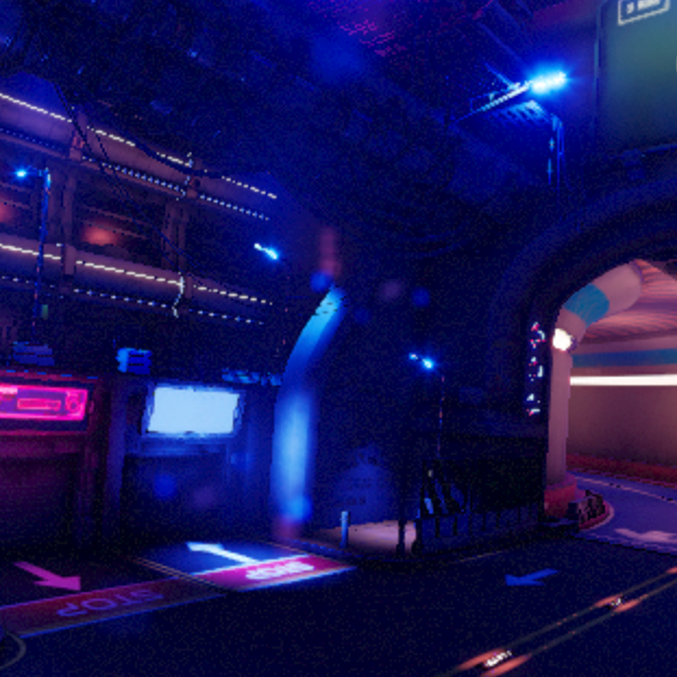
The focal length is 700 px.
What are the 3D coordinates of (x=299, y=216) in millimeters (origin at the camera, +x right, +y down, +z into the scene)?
(-1765, -5190, 30527)

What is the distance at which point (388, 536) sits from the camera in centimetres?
2279

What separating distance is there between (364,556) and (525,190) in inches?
541

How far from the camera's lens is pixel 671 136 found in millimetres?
22011

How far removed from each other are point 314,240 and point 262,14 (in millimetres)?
15471

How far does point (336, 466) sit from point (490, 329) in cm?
771

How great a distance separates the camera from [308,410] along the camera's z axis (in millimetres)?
22265

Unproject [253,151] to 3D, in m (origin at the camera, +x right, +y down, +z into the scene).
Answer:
(-2.06, -4.40, 16.79)

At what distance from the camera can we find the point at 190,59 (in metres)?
14.8

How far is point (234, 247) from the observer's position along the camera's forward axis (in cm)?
3096

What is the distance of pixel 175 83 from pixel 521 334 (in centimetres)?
1731

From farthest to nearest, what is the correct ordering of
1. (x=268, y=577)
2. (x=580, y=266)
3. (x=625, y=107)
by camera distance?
(x=580, y=266)
(x=625, y=107)
(x=268, y=577)

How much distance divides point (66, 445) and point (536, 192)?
17.2 meters

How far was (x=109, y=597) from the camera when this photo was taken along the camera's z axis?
47.2ft

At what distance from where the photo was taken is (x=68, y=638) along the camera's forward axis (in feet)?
38.7

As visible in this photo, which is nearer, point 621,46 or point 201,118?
point 201,118

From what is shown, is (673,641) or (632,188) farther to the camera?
(632,188)

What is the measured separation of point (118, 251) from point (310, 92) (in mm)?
12148

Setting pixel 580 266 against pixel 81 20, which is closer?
pixel 81 20

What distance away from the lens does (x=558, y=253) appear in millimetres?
26783

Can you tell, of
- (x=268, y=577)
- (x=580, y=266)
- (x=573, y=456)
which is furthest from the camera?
(x=573, y=456)

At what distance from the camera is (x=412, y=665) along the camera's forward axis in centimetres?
1190

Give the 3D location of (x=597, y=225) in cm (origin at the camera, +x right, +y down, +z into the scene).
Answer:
(926, -398, 2577)
